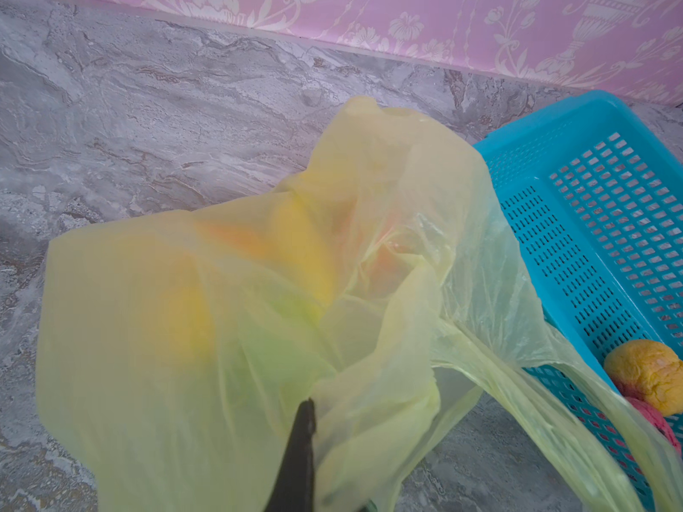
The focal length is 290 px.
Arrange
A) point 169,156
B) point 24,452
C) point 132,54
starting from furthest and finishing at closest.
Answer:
point 132,54 → point 169,156 → point 24,452

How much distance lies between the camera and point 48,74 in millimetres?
299

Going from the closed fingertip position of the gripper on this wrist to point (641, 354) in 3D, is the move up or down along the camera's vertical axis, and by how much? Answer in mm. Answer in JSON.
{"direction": "down", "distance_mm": 42}

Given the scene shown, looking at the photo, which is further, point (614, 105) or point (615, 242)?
point (615, 242)

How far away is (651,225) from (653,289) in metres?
0.074

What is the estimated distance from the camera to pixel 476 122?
1.460 ft

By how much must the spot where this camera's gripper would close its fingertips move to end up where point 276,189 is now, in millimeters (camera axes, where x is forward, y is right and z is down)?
(229, -67, -121)

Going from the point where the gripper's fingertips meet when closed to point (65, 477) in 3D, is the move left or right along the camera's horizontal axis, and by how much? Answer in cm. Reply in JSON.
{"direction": "left", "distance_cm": 20.4}

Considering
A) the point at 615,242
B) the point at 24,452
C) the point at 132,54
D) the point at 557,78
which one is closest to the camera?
the point at 24,452

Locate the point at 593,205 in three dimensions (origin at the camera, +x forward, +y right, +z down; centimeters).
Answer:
(39.7, 31.9, -6.1)

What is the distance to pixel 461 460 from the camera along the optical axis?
0.947 feet

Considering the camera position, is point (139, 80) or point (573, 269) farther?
point (573, 269)

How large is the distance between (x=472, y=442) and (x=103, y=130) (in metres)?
0.495

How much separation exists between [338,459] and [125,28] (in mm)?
509

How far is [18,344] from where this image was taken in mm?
221

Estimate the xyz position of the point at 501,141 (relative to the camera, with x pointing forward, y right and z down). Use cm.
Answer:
(28.8, 15.1, -10.3)

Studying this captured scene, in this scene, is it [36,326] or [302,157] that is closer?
[36,326]

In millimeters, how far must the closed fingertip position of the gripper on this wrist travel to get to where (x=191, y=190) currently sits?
285

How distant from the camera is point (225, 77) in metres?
0.360

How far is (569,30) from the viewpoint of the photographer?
1.517 ft

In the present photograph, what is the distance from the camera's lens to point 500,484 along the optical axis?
291 mm

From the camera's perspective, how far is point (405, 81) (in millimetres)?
436

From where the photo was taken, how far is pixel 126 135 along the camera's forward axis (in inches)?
11.88

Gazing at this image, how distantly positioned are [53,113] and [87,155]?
0.065 metres

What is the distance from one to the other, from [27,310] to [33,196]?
0.108 metres

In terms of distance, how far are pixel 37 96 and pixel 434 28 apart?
1.722ft

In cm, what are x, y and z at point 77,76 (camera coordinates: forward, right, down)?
(30.8, -31.1, -19.9)
